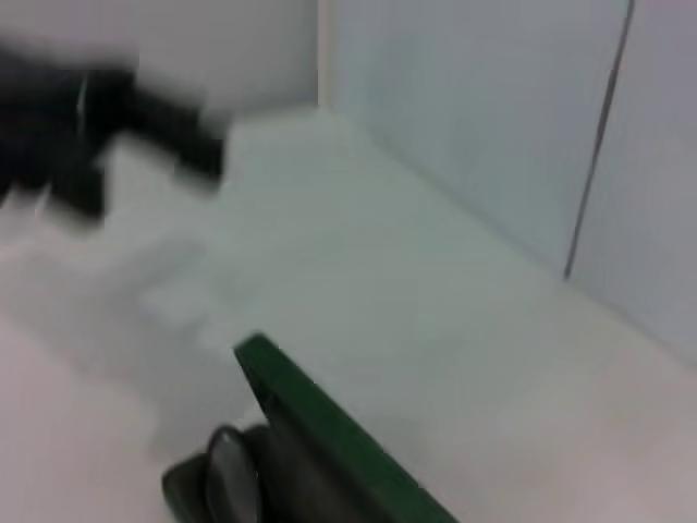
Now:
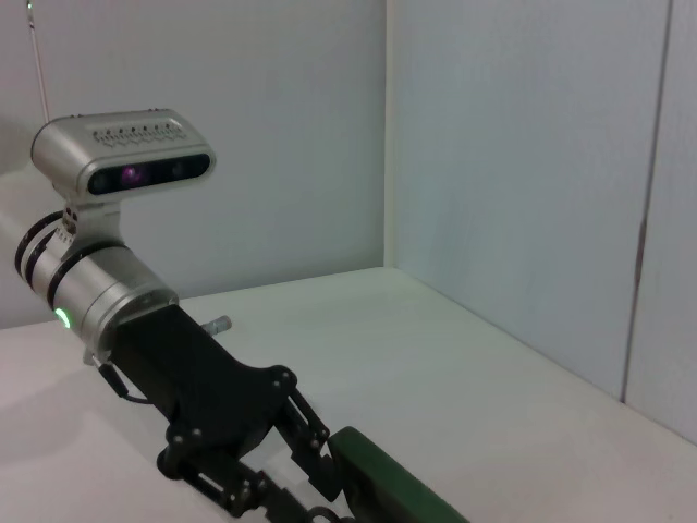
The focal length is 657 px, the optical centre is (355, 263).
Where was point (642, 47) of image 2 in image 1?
out of view
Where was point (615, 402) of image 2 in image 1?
[561, 283]
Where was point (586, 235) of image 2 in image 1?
[547, 101]
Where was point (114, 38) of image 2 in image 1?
out of view
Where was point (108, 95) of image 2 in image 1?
out of view
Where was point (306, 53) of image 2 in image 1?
out of view
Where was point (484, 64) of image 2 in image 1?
out of view
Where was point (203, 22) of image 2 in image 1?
out of view
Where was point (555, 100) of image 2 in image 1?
out of view
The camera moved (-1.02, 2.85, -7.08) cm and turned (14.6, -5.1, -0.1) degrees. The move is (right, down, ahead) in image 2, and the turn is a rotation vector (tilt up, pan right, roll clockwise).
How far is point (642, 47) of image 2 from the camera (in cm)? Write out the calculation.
Same point in image 1: out of view, so can't triangulate
Depth ≈ 47.4 cm
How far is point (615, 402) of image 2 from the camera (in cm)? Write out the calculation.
Same point in image 1: (561, 283)
Lens distortion: small
Corrected for the turn = (561, 283) rotated by (-14.6, 5.1, 0.1) degrees = (638, 460)
Parallax in y = 460 - 402 = 58 px
Pixels from centre = 460 - 263 = 197 px
Depth = (focal length × move down - pixels from centre × move ahead) / parallax = (657 × 2.85 - 197 × (-7.08)) / 58 = (1872.45 - (-1394.76)) / 58 = 3267.21 / 58 = 56.3 cm
